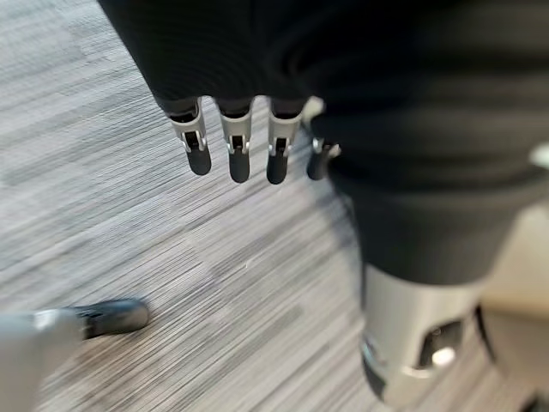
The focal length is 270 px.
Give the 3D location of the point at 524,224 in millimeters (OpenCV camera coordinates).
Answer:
(362, 3, 397)

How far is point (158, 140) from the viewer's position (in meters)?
0.56

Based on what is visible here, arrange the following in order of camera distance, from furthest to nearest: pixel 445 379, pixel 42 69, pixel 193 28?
pixel 445 379, pixel 42 69, pixel 193 28

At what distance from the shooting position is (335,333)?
671 millimetres

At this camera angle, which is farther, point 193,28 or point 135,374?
point 135,374

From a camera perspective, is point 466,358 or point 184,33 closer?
point 184,33

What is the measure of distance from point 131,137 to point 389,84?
0.60 metres

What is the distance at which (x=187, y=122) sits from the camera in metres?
0.14

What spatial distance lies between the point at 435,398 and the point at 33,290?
1024 mm

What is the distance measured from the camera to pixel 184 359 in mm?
542

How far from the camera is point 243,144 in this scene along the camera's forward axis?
0.17m

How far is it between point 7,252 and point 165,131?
13.68 inches

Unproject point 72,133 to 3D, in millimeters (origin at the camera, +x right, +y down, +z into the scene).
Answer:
(-391, -167, 507)

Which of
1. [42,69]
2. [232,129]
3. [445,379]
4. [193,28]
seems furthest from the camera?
[445,379]

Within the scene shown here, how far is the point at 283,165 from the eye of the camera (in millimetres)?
187

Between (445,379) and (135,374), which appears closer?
(135,374)

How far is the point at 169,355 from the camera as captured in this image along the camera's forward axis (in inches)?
20.99

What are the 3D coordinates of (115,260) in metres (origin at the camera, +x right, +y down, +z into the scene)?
(-0.313, 0.073, 0.513)

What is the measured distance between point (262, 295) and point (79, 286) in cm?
34.8

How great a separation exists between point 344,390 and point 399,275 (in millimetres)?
738

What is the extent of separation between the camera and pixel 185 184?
0.57 metres

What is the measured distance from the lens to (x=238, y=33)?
0.205 ft

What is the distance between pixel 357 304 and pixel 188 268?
433mm
